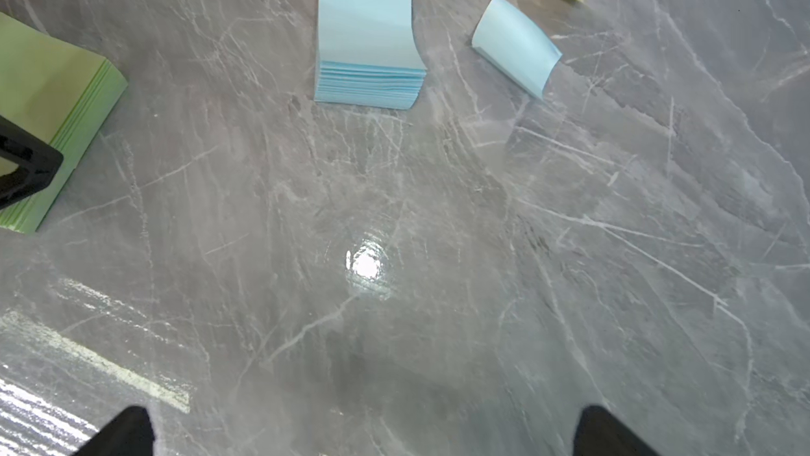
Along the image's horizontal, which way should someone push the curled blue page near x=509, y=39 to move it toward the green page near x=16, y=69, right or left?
left
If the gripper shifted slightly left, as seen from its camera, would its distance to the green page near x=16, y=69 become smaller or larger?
smaller
